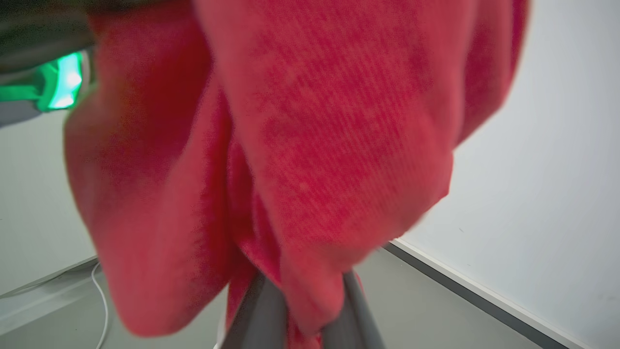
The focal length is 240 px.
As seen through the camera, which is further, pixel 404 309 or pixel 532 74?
pixel 404 309

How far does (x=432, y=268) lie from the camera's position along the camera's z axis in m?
0.717

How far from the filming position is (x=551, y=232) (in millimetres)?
459

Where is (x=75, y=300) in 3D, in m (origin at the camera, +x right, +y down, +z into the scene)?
(-0.652, 0.299, 0.632)

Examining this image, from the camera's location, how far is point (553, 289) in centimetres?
48.5

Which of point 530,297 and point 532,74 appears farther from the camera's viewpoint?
point 530,297

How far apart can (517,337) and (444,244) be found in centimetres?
26.2

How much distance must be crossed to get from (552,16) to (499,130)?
199mm

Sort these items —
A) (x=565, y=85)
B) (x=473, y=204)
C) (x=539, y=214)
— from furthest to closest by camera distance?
(x=473, y=204) > (x=539, y=214) > (x=565, y=85)

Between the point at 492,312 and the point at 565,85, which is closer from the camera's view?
the point at 565,85

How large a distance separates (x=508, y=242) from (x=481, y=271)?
4.50 inches

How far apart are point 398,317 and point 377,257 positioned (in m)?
0.205

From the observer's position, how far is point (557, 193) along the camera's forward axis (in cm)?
43.1

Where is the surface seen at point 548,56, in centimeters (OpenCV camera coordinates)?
(40.9, -23.3, 37.6)

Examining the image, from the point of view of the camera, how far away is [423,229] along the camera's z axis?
2.273ft

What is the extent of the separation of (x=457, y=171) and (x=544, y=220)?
192mm

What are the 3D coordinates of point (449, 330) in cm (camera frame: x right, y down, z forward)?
(34.3, 33.3, 56.0)

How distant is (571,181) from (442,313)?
1.334ft

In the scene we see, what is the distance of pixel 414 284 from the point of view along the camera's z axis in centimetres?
67.8

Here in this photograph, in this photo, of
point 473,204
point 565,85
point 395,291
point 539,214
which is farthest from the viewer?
point 395,291

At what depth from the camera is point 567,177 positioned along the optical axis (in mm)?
411

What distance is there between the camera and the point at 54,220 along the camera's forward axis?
0.574 m

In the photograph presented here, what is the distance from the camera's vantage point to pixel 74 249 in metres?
0.646
